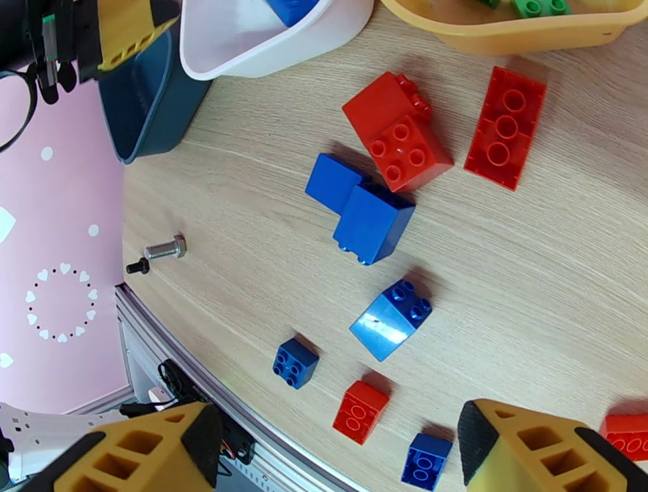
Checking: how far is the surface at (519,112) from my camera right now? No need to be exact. The estimated depth of the surface at (519,112) from the camera is 15 centimetres.
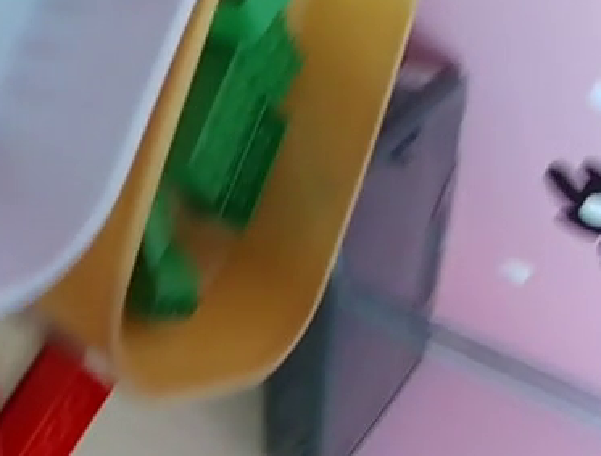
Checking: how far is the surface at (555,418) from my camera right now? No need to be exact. The estimated depth of the surface at (555,418) from the camera is 87 centimetres.
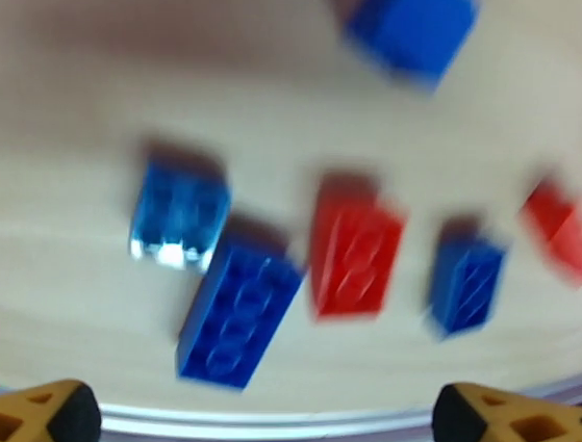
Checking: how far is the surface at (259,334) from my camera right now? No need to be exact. The estimated depth of the surface at (259,334) from the camera is 18 centimetres.
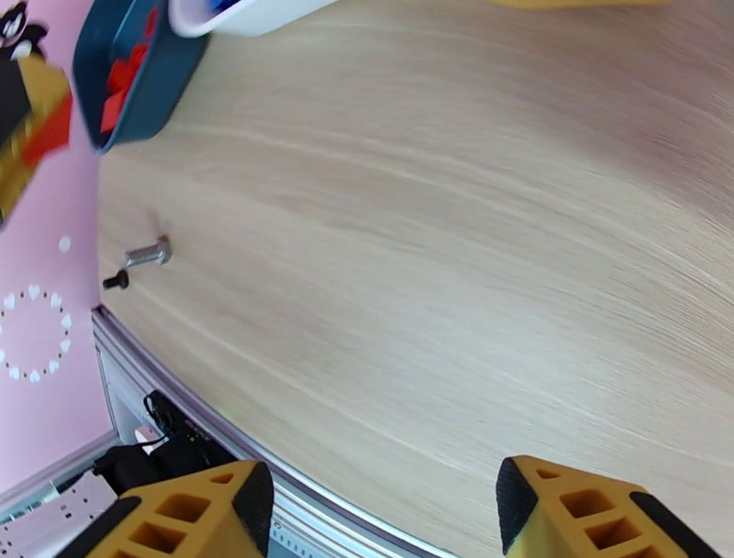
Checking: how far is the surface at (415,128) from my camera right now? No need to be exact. The estimated depth of the surface at (415,128) from the camera is 21 centimetres.
